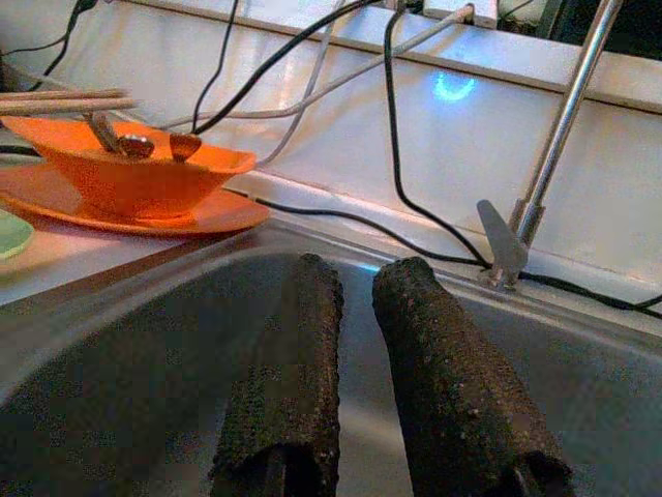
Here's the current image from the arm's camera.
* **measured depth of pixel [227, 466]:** 5.5 cm
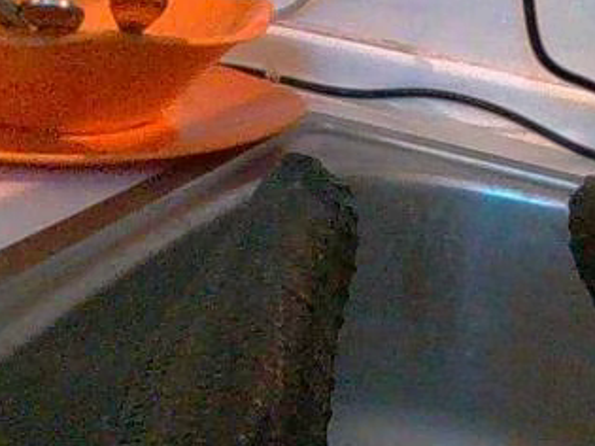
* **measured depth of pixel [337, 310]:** 8.1 cm
